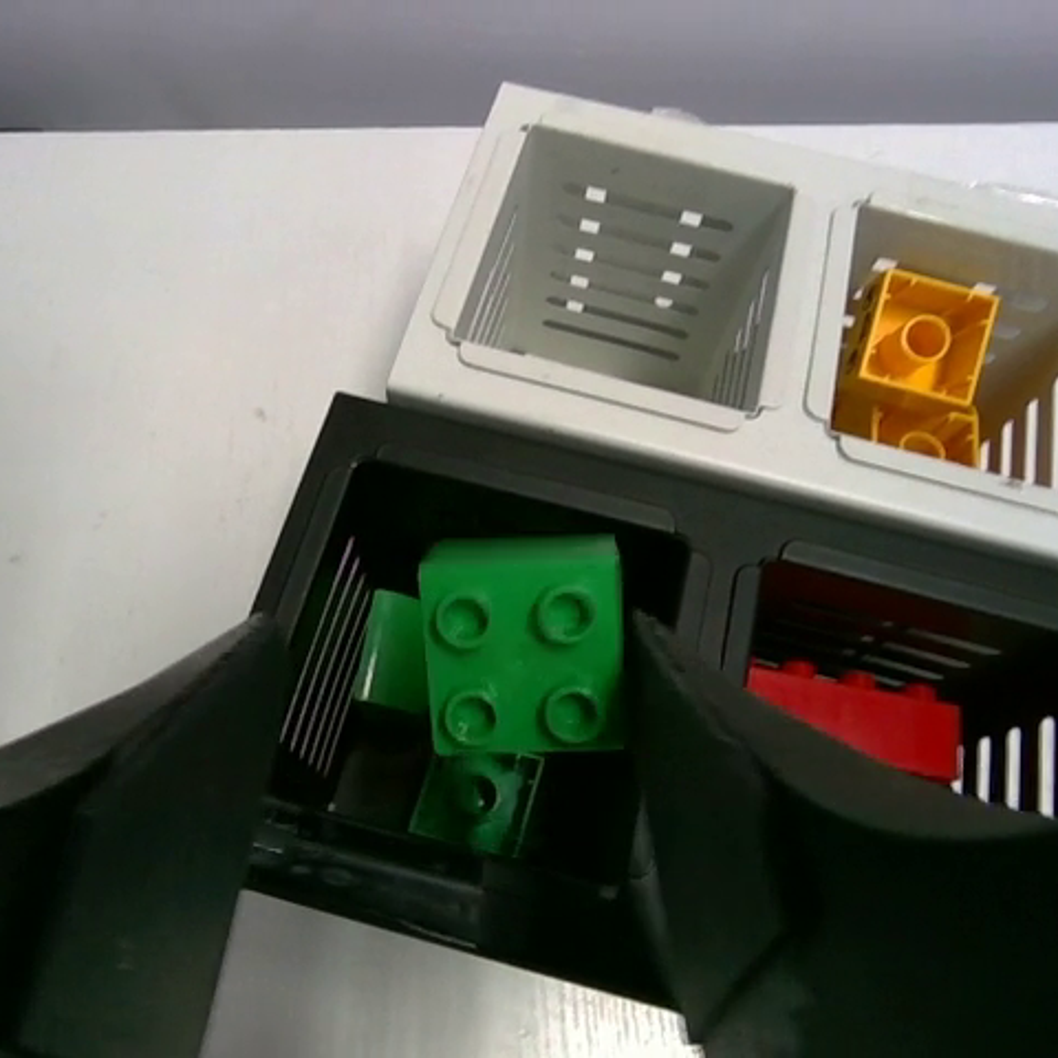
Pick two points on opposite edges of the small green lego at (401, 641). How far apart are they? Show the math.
Physical size: about 3.1 cm
Edges: (388, 707), (411, 597)
Size in pixels = sqrt((411 - 388)^2 + (707 - 597)^2) = 112 px
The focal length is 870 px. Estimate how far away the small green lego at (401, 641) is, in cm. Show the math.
Depth = focal length * physical size / size in pixels = 870 * 3.1 / 112 = 24.1 cm
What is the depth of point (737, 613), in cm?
18.1
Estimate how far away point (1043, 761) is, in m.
0.19
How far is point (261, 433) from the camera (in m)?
0.34
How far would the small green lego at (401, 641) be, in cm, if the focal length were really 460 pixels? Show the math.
Depth = focal length * physical size / size in pixels = 460 * 3.1 / 112 = 12.7 cm
